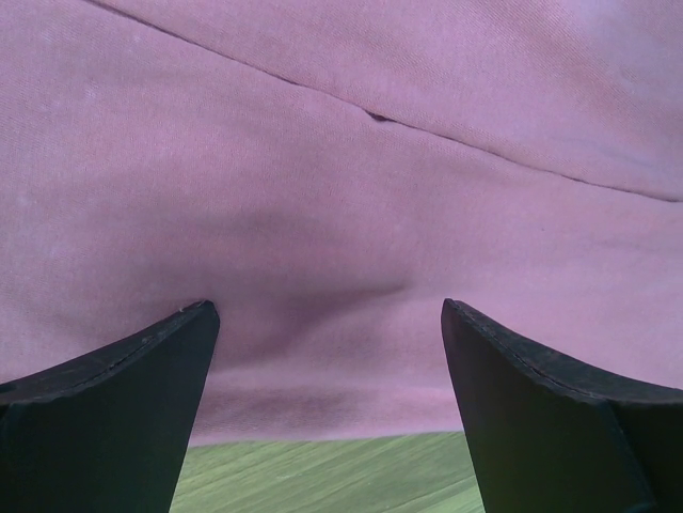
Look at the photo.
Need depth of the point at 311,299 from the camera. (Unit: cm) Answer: 16.0
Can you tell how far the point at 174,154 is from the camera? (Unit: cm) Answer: 13.1
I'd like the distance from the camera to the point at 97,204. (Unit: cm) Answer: 12.9
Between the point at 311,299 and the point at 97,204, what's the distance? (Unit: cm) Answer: 7.8
